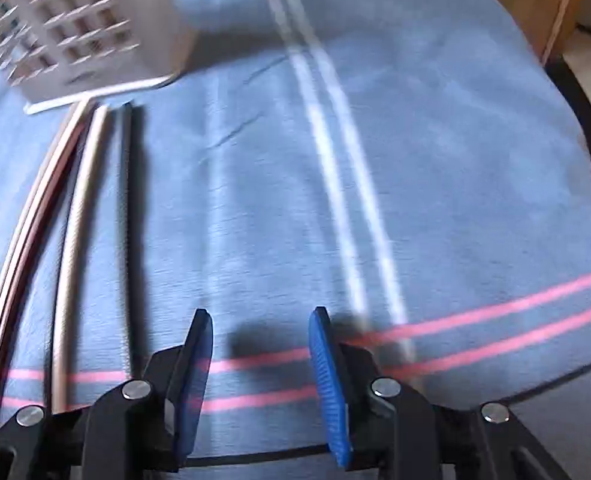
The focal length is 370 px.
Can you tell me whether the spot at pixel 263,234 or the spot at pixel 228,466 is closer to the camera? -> The spot at pixel 228,466
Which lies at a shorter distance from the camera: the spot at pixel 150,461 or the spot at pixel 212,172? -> The spot at pixel 150,461
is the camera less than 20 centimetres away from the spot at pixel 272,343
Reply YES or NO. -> YES
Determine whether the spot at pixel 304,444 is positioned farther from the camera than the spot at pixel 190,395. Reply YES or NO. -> YES
